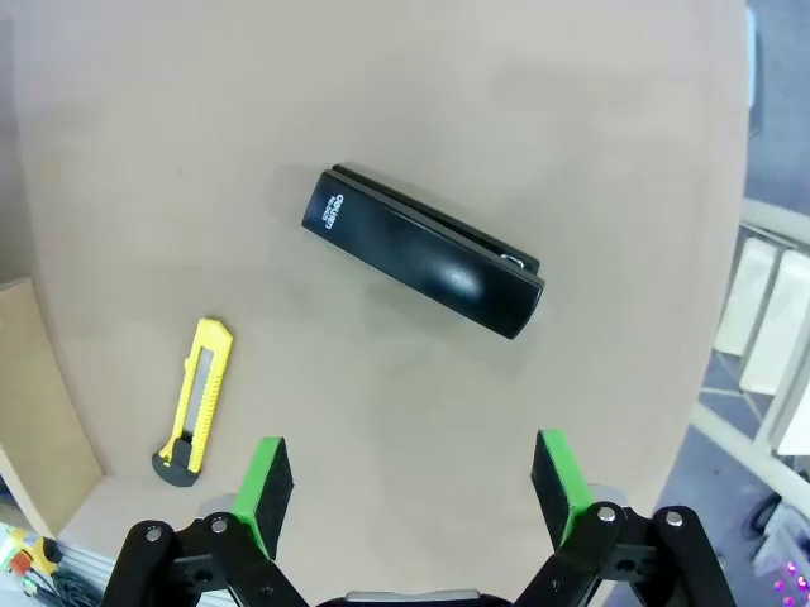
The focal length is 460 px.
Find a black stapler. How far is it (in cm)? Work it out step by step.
Pixel: (460, 266)
Edge pixels: (313, 194), (536, 305)
Apparent size = √((536 − 313)² + (305 − 194)²) = 249 px
Actual size ≈ 10.8 cm
Depth = focal length × actual size / apparent size = 460 × 10.8 / 249 = 20.0 cm
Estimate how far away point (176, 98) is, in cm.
21.6
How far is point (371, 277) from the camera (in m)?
0.25
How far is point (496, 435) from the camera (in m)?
0.28
